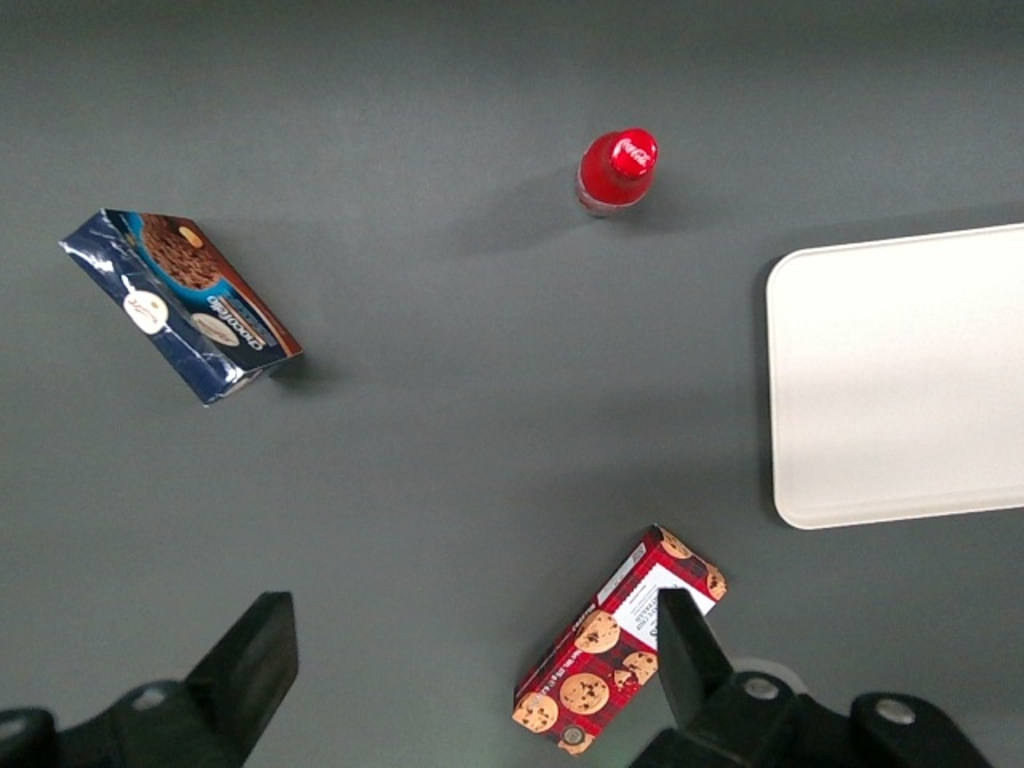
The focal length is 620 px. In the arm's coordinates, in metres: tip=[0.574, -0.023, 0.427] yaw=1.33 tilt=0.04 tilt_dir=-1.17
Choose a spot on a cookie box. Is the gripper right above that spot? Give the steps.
Cookie box: pixel (154, 263)
Going straight down, the gripper lands at: (513, 368)
Offset right in the picture ≈ -0.237 m
Offset up in the picture ≈ 0.093 m
Picture right, in the arm's axes = (cos(yaw), sin(yaw)) = (cos(1.33), sin(1.33)) = (0.238, 0.971)
Picture up, in the arm's axes = (-sin(yaw), cos(yaw)) = (-0.971, 0.238)
Move = offset right × picture right + offset up × picture up = -0.237 × (0.238, 0.971) + 0.093 × (-0.971, 0.238) = (-0.147, -0.208) m
Target = tip + move = (0.574, -0.023) + (-0.147, -0.208) = (0.427, -0.231) m
Distance to move = √((-0.147)² + (-0.208)²) = 0.255 m
Lined up (within 0.02 m)? 0.255 ≥ 0.02, so no
